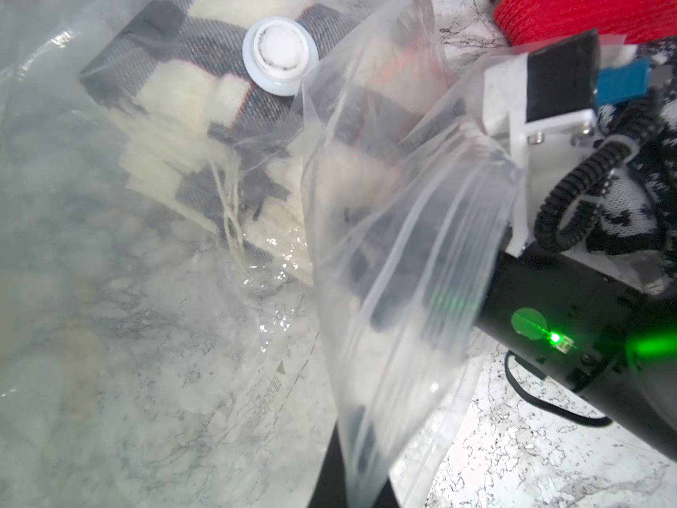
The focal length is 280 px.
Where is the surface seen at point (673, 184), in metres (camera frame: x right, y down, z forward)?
(0.236, -0.046, 0.196)

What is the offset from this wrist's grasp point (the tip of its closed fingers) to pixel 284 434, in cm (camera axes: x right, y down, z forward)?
(-4.4, 8.1, 12.6)

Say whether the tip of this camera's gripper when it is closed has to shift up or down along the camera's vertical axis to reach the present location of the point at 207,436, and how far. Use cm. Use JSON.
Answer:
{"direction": "down", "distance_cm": 8.1}

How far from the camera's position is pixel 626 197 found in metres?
0.215

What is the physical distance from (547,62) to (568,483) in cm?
28.4

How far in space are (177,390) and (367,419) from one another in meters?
0.204

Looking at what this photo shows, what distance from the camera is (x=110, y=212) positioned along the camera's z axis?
0.247 m

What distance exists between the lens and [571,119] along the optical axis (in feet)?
0.398

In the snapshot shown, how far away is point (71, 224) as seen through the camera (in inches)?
9.68

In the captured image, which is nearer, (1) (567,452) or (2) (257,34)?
(2) (257,34)

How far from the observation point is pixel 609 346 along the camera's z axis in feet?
0.370

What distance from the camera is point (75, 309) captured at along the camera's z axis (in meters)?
0.236

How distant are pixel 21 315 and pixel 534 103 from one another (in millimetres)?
382

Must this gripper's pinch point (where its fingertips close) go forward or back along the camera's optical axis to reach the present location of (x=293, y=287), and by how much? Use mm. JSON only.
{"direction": "forward", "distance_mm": 144}

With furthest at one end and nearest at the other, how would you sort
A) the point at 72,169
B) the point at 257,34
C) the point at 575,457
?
1. the point at 72,169
2. the point at 575,457
3. the point at 257,34

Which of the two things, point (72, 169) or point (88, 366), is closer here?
point (88, 366)

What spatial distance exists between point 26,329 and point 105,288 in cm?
6.8

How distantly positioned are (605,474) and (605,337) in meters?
0.204

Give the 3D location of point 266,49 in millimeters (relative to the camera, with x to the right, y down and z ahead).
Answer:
(-51, -136, 203)

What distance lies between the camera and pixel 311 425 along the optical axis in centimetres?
22.3

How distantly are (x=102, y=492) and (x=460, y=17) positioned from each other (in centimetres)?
50.2

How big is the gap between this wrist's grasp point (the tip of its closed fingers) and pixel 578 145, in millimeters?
145

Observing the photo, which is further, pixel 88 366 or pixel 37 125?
pixel 37 125

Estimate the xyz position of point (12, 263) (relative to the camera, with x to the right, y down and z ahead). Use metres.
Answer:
(-0.273, 0.008, 0.242)

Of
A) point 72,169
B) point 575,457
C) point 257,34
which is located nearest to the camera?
point 257,34

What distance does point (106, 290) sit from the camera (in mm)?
237

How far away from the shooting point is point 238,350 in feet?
0.756
